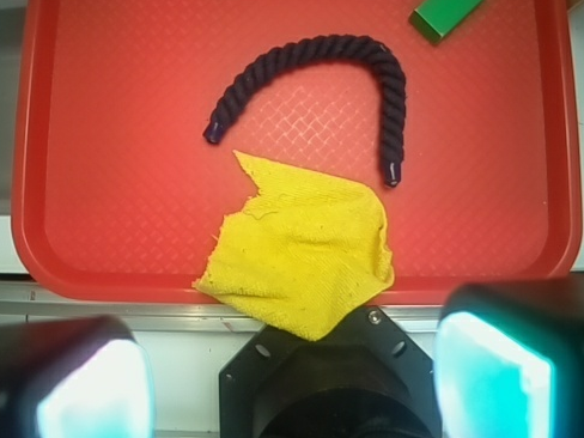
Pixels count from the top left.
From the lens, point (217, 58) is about 11 in away.
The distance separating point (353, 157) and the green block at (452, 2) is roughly 5 in.
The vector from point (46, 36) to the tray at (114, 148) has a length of 4 in.
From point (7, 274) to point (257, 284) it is 8 in.
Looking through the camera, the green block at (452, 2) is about 11 in away.
